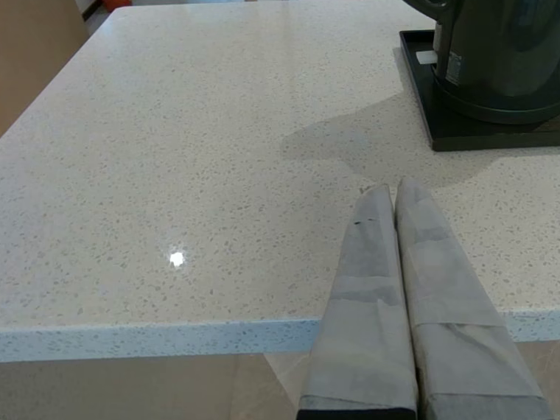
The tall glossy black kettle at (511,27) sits 38.1 centimeters from the camera.
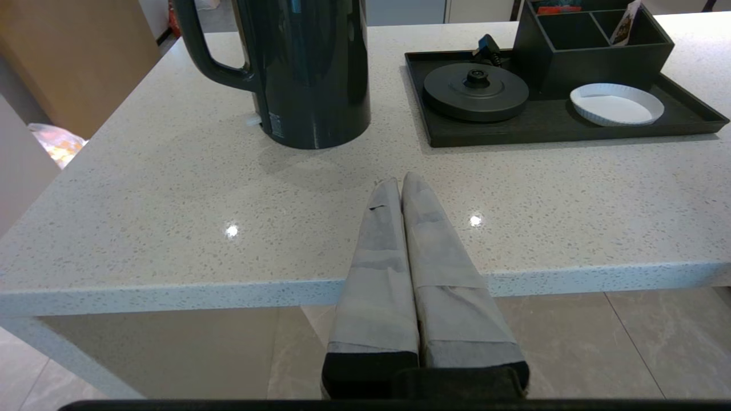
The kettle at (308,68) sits 36.4 centimeters from the camera.
